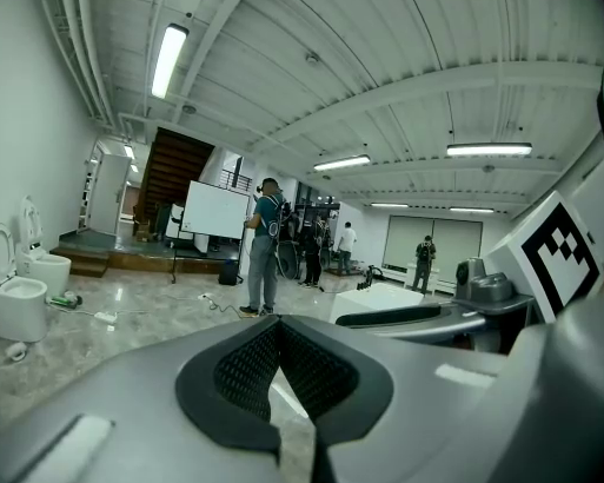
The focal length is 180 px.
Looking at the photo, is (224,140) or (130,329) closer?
(130,329)

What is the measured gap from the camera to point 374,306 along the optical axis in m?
1.547

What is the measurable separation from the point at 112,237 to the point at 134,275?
1.726m

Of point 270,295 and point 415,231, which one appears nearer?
point 270,295

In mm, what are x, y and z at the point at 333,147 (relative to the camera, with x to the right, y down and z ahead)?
(632, -1751, 3109)

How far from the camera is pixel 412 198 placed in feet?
14.870

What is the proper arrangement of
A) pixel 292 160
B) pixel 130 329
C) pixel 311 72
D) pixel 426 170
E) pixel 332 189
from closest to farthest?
pixel 130 329
pixel 311 72
pixel 426 170
pixel 292 160
pixel 332 189

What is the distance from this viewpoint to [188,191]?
7.952 ft

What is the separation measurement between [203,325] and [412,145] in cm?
380.2

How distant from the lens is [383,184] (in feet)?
14.764

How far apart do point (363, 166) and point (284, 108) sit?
7.233 feet

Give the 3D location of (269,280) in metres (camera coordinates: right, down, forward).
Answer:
(-0.399, 0.491, 2.139)

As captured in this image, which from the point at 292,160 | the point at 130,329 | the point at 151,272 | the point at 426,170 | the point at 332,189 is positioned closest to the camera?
the point at 130,329

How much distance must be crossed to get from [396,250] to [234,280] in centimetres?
514.3

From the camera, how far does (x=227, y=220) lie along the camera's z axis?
119.07 inches

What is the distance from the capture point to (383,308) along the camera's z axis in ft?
5.050

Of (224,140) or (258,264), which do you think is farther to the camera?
(224,140)

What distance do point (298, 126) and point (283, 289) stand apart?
283.8cm

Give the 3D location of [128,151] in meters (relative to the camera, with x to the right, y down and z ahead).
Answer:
(-4.243, -2.246, 2.868)

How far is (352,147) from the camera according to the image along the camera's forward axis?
298.7 cm

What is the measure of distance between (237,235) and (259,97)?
7.673 ft

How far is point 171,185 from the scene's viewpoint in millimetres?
3688

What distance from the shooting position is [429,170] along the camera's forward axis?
108.26 inches
